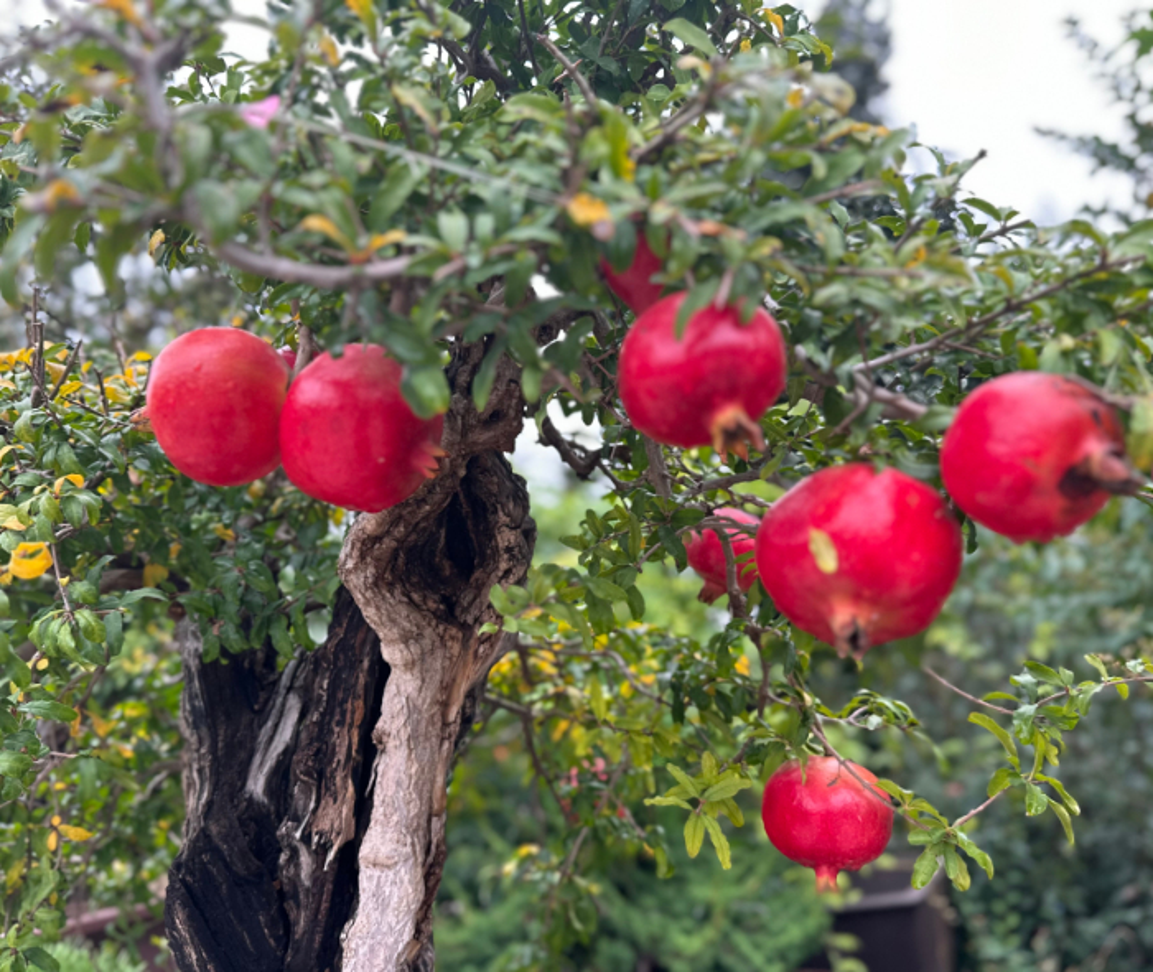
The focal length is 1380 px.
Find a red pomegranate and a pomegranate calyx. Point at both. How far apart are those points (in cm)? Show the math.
Red pomegranate: pixel (858, 556), depth: about 60.8 cm
Pomegranate calyx: pixel (1102, 475), depth: about 58.3 cm
Offset in the image plane: about 10.4 cm
Depth offset = 60.8 - 58.3 = 2.5 cm
Straight-line distance = sqrt(offset in the image plane^2 + depth offset^2) = sqrt(10.4^2 + 2.5^2) = 10.7 cm
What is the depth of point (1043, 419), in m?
0.59
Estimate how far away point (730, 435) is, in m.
0.62
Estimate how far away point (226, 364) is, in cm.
72.4
